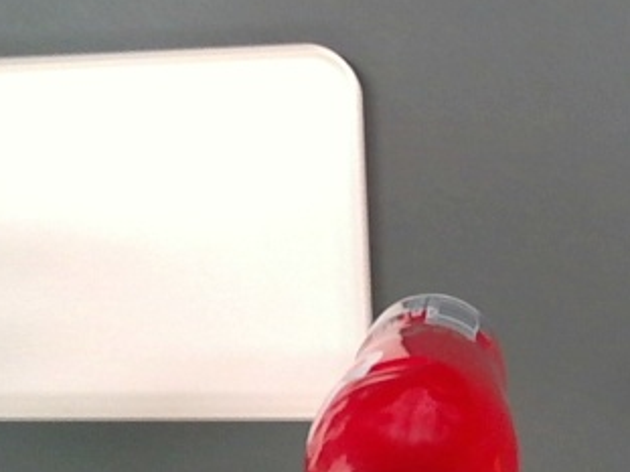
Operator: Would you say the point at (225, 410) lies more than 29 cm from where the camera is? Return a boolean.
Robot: True
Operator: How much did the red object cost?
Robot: I can't tell its price from the photo.
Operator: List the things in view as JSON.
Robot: ["white flat object with a rim", "shiny red bottle-like object with a clear end", "grey surface"]
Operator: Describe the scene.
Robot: A white, flat object with a rounded corner and a raised rim lies on a plain grey surface, running off the left edge of the photo. At the bottom, right of centre, a shiny red bottle-like object with a clear end overlaps its lower right corner.
